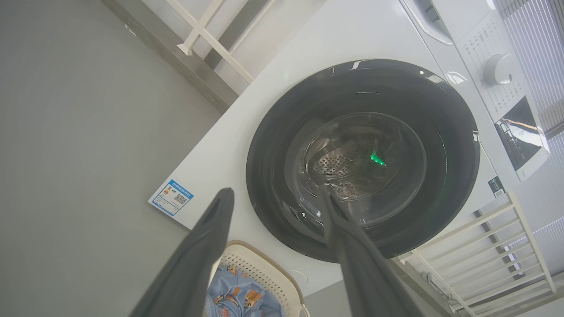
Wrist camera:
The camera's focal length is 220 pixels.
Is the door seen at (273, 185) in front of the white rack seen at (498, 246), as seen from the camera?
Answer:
yes
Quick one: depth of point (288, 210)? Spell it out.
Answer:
nineteen inches
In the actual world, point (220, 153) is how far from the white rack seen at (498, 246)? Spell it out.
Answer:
seventy-six inches
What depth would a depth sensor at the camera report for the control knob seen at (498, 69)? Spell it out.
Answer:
fourteen inches
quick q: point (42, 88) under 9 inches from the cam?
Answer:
no
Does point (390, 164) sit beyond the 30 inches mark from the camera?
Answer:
no
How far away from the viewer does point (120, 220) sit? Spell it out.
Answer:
nineteen inches
